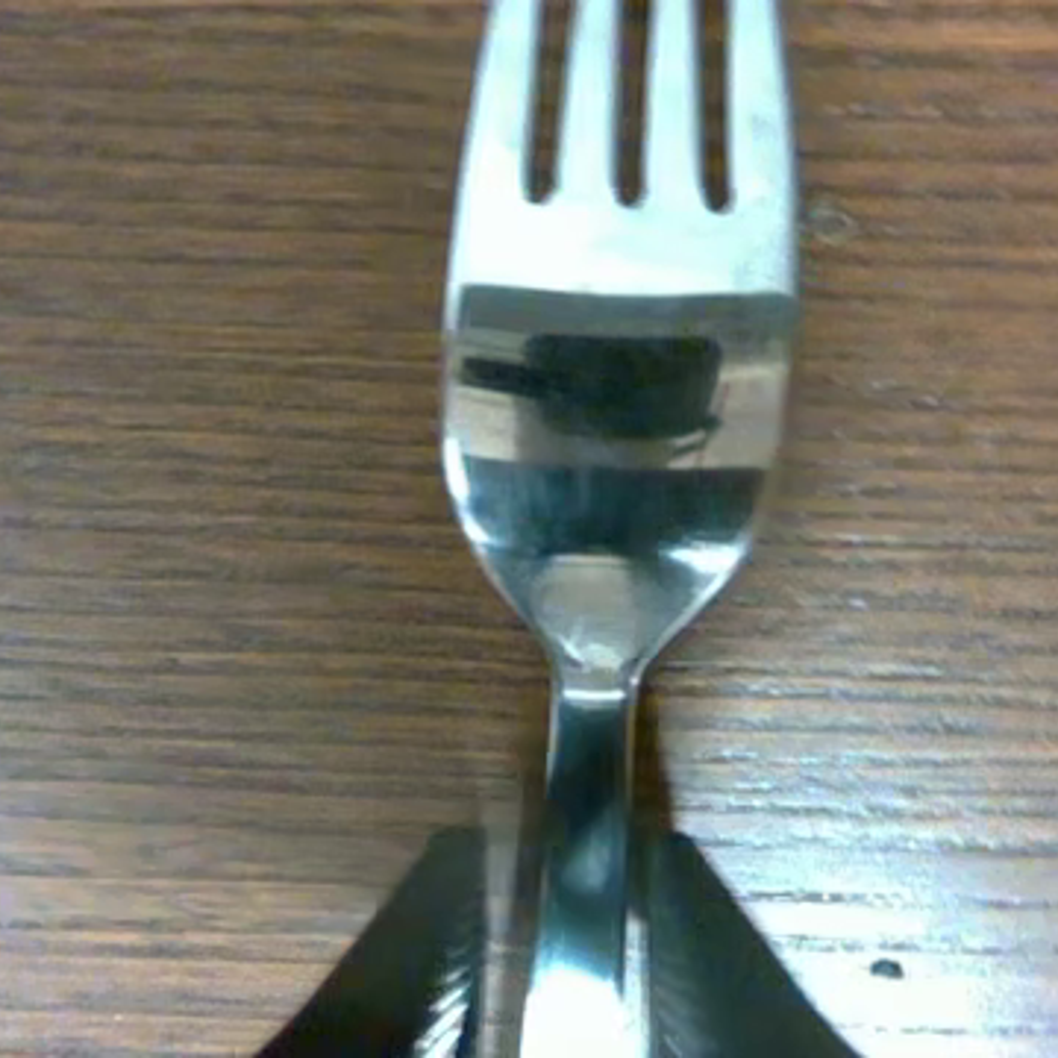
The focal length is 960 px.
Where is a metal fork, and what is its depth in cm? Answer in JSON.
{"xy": [618, 304], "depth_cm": 7.8}
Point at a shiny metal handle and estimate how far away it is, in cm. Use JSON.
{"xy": [574, 1012], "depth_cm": 9.5}
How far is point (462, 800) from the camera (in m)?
0.096
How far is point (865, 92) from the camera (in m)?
0.084
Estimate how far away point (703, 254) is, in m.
0.079
